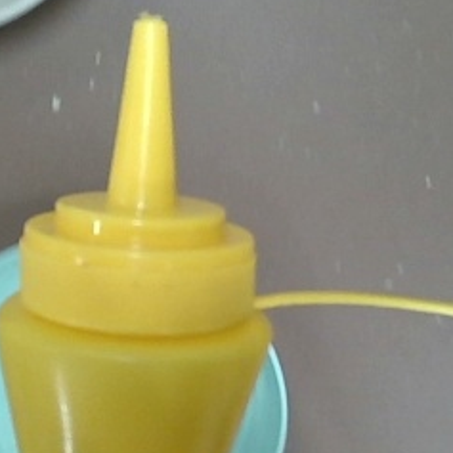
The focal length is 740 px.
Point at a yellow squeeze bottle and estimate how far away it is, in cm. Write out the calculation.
Pixel: (132, 335)
Edges: (2, 369), (234, 435)
Apparent size = √((234 − 2)² + (435 − 369)²) = 241 px
Real size ≈ 3.7 cm
Depth = focal length × real size / apparent size = 740 × 3.7 / 241 = 11.4 cm
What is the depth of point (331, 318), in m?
0.395
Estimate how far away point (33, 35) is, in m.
0.348
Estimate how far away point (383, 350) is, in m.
0.401
